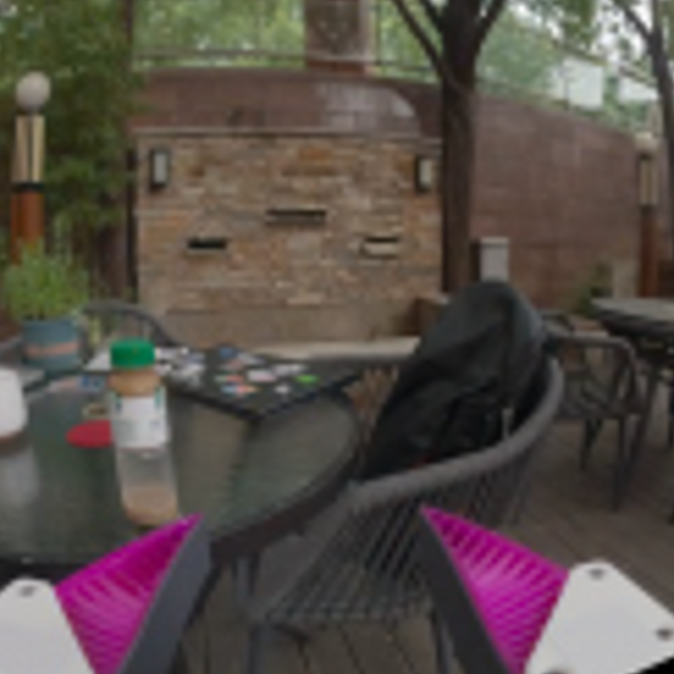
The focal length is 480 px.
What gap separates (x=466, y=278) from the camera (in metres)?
4.288

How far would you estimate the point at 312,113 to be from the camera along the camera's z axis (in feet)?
11.917

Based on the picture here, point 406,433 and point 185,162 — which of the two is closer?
point 406,433

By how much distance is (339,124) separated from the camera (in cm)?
372.6

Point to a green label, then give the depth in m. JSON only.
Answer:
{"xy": [140, 422], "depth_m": 0.384}

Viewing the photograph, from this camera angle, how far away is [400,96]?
12.651ft

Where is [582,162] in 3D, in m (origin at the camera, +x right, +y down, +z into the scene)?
(2.843, -1.966, 4.770)

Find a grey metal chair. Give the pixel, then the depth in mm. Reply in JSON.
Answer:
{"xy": [312, 544], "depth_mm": 560}

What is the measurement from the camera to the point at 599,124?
15.632 ft

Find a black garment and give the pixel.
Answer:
[455, 378]

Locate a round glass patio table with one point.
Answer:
(35, 499)

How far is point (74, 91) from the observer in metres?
2.489

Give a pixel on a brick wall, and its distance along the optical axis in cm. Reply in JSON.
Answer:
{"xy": [273, 212], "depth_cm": 365.8}

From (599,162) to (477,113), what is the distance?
6.215 ft

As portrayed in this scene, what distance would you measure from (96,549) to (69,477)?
0.504ft

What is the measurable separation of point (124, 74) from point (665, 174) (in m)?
5.989

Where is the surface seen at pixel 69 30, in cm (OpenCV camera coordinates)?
(-172.6, -201.7, 231.6)

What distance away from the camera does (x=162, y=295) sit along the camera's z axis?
351.5 cm

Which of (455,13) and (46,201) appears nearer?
(46,201)

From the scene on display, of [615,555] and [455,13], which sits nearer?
[615,555]

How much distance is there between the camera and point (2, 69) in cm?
248.2

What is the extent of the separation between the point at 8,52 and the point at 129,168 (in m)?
1.435
